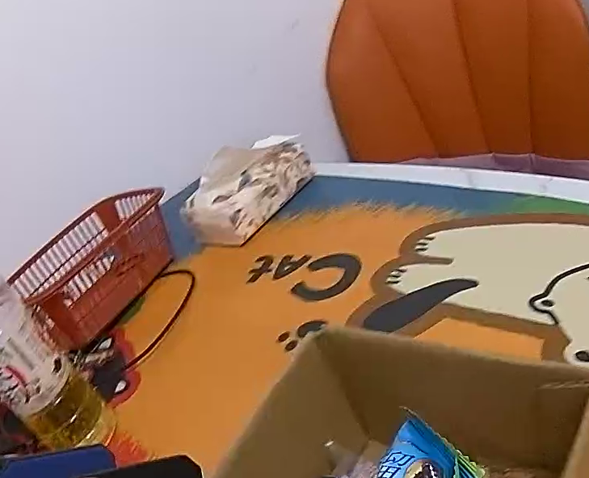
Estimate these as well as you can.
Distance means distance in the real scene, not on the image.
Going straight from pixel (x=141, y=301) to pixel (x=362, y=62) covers 0.626m.
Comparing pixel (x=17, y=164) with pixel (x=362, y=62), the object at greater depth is pixel (x=362, y=62).
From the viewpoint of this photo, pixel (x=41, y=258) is 0.693m away.
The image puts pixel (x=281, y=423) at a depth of 0.298m.
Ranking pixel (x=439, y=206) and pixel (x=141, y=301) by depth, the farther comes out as pixel (x=141, y=301).
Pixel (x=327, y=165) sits 0.756m from the camera.
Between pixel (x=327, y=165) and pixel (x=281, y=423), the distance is 0.496m.
